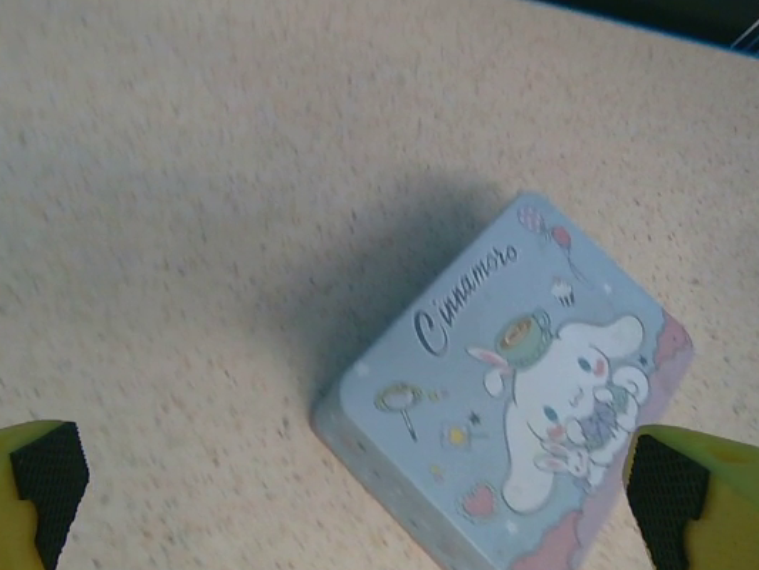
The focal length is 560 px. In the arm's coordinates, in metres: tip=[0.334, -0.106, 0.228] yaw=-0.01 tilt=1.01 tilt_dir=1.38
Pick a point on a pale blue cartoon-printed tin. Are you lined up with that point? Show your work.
Pale blue cartoon-printed tin: pixel (487, 419)
Going straight down, the gripper lands at: (232, 520)
Error right in the image: about 0.104 m
Error up in the image: about 0.041 m
Image right, in the arm's axes = (cos(yaw), sin(yaw)) = (cos(-0.01), sin(-0.01)) = (1.000, -0.010)
Image up, in the arm's axes = (-sin(yaw), cos(yaw)) = (0.010, 1.000)
Move = error right * image right + error up * image up = 0.104 * (1.000, -0.010) + 0.041 * (0.010, 1.000) = (0.104, 0.040) m
Goal = tip + move = (0.334, -0.106) + (0.104, 0.040) = (0.438, -0.066) m
Length of the move = sqrt(0.104^2 + 0.040^2) = 0.111 m
Lined up (within 0.02 m)? 0.111 >= 0.02, so no
